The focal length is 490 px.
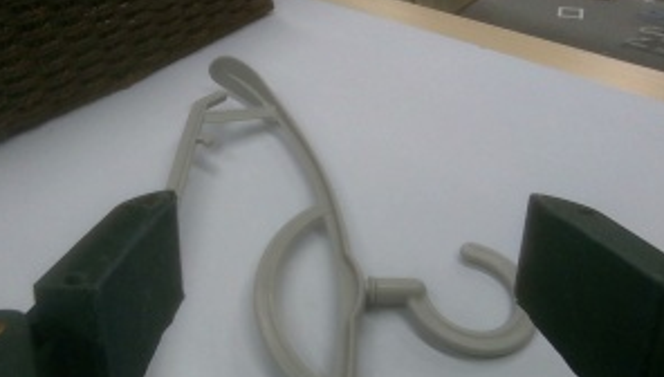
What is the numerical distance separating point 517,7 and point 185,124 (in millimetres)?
2004

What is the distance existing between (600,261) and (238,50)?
398 mm

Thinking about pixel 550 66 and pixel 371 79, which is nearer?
pixel 371 79

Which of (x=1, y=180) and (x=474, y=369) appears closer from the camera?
(x=474, y=369)

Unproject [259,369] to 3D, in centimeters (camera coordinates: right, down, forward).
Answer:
(-3.2, 7.9, 21.2)

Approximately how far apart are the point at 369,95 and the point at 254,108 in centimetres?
9.5

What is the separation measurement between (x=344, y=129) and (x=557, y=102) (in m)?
0.163

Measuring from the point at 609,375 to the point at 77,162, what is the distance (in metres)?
0.321

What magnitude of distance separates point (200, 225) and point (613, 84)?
0.366m

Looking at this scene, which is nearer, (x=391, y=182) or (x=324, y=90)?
(x=391, y=182)

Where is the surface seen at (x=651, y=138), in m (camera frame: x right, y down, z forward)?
(0.215, -0.034, 0.340)

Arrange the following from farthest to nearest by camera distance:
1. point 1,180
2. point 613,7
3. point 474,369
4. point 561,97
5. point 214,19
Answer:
point 613,7
point 214,19
point 561,97
point 1,180
point 474,369

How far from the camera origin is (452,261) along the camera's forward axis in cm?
25.9

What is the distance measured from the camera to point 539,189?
0.986 ft

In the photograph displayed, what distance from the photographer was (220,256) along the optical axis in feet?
0.848

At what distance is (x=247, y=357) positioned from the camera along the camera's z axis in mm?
216

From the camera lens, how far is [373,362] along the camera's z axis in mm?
216

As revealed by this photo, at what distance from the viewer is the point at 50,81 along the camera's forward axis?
0.336 meters

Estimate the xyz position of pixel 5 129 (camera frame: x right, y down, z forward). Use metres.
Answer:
(-0.227, -0.041, 0.324)

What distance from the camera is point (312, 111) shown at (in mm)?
361

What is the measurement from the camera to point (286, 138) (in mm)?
337

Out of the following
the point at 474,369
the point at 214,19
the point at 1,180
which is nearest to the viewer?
the point at 474,369

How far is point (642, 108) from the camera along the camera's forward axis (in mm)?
366
